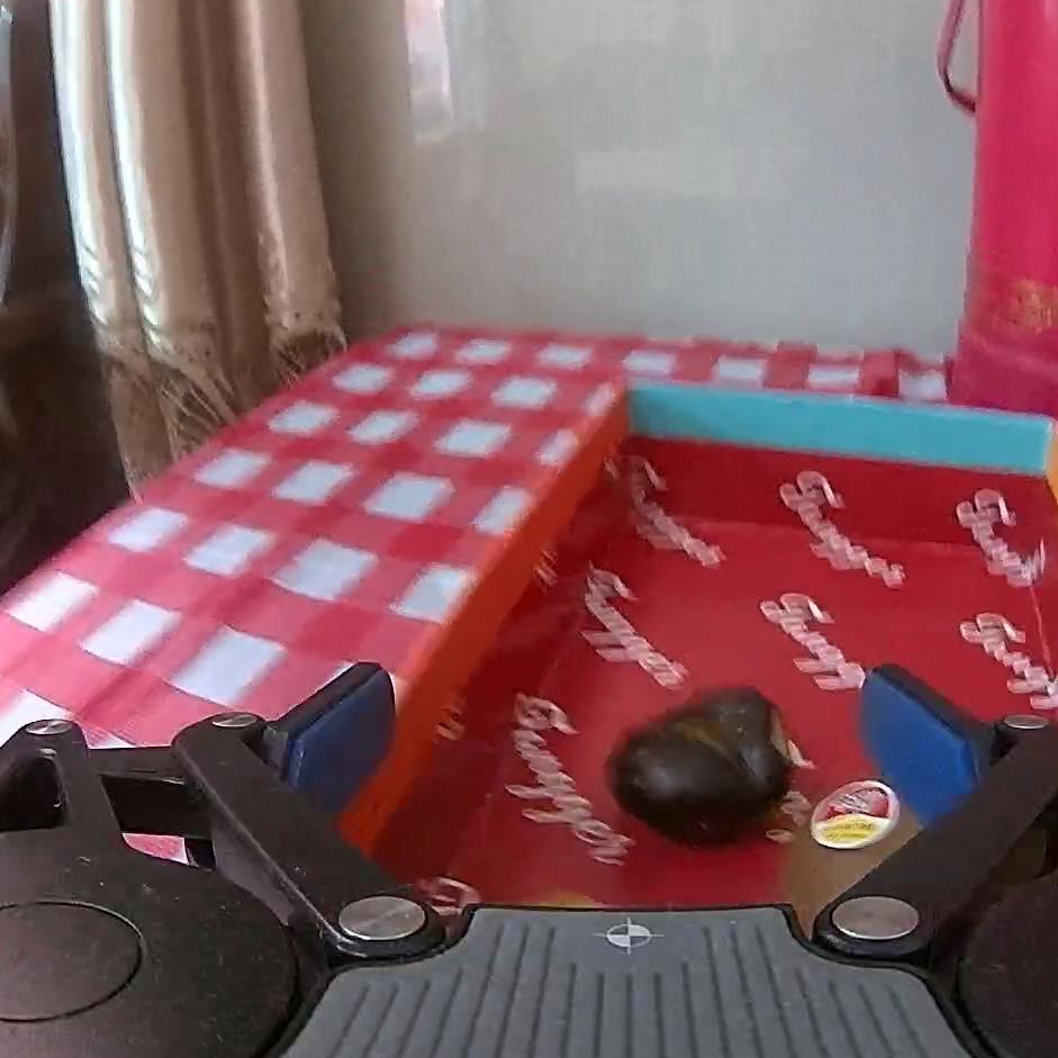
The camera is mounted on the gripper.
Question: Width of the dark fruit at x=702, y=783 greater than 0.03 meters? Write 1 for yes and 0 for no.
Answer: 1

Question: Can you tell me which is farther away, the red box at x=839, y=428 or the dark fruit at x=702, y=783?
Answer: red box

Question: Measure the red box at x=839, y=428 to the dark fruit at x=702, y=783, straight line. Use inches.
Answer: 6.4

